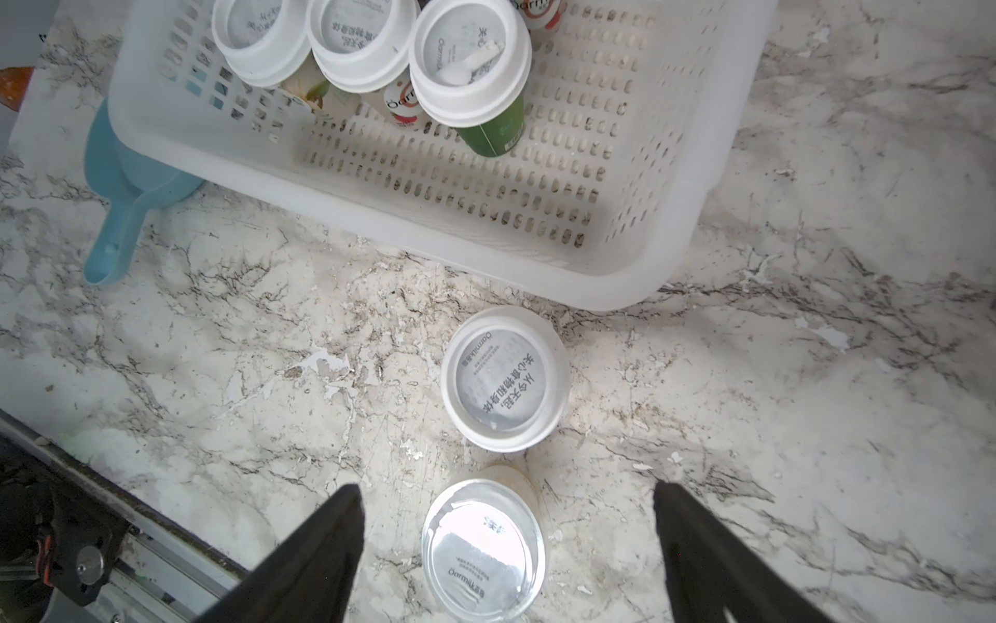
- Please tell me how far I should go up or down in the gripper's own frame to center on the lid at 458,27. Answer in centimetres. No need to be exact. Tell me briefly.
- Moving 13 centimetres up aligns it.
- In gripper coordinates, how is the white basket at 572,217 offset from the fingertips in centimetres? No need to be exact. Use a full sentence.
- The move is 5 centimetres to the right, 3 centimetres up and 20 centimetres forward.
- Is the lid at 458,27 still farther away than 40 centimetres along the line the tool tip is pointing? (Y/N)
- N
